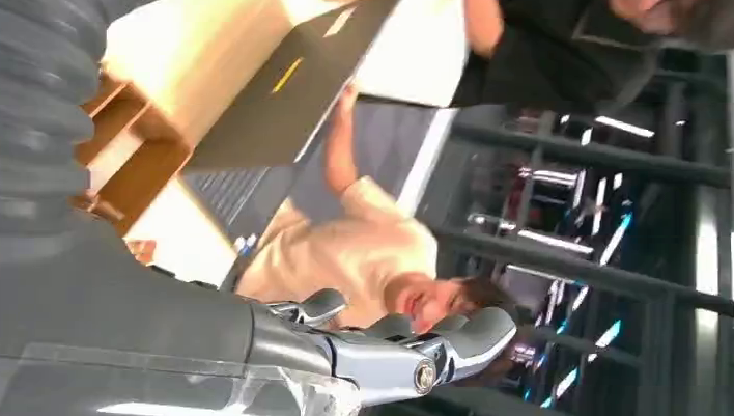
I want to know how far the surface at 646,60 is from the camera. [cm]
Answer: 88 centimetres
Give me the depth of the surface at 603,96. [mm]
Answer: 910 millimetres
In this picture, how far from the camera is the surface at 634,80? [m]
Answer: 0.89 metres
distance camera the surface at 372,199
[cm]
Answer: 118 centimetres
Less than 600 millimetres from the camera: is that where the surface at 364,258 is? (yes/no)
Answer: no
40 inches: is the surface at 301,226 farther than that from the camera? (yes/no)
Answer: yes
